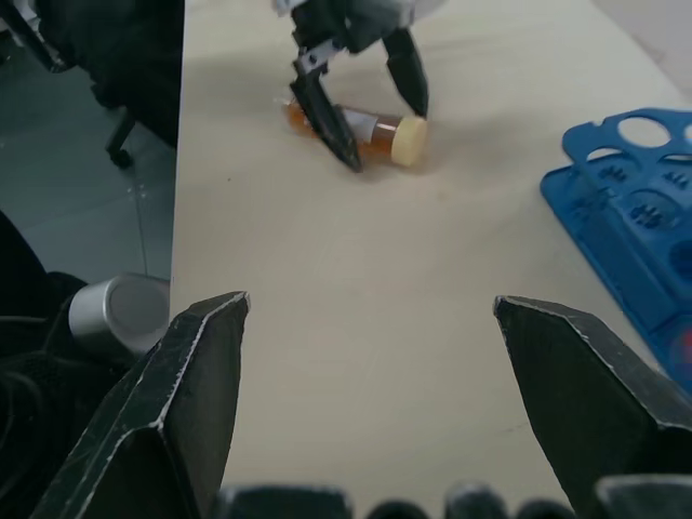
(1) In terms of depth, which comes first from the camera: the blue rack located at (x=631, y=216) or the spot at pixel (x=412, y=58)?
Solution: blue rack located at (x=631, y=216)
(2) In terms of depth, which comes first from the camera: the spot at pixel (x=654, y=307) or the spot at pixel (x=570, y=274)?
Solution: spot at pixel (x=654, y=307)
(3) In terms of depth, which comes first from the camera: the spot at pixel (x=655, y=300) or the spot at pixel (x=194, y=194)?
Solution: spot at pixel (x=655, y=300)
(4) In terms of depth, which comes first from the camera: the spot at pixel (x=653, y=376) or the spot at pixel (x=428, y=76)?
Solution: spot at pixel (x=653, y=376)
